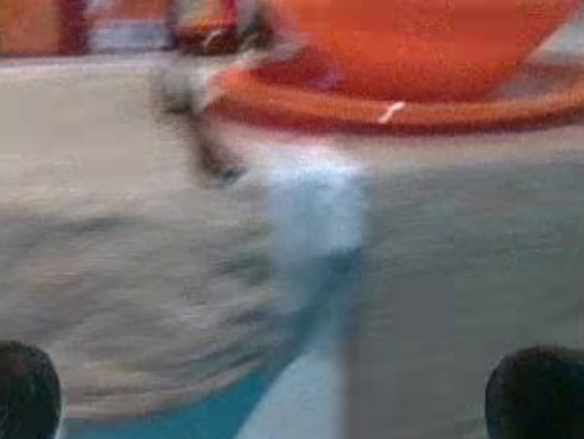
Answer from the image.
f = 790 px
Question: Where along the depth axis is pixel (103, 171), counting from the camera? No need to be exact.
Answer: Its depth is about 314 millimetres.

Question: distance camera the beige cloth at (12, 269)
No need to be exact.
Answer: Roughly 276 millimetres.

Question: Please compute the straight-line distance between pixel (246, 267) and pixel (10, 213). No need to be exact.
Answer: About 90 millimetres apart.

